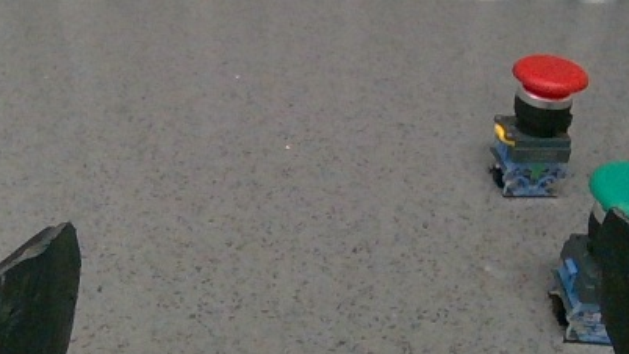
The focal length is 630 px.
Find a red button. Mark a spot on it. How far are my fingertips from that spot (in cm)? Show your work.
Where the fingertips would meet: pixel (323, 238), depth ~ 10.2 cm
Red button: pixel (548, 77), depth ~ 32.7 cm
Ahead = object depth - fingertip depth = 32.7 - 10.2 = 22.5 cm
Right of the fingertips ~ 13.8 cm
Down from the fingertips ~ -3.7 cm
Distance = sqrt(ahead**2 + right**2 + down**2) = sqrt(22.5**2 + 13.8**2 + (-3.7)**2) = 26.7 cm
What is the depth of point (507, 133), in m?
0.35
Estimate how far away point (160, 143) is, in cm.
40.8
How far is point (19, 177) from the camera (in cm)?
37.5
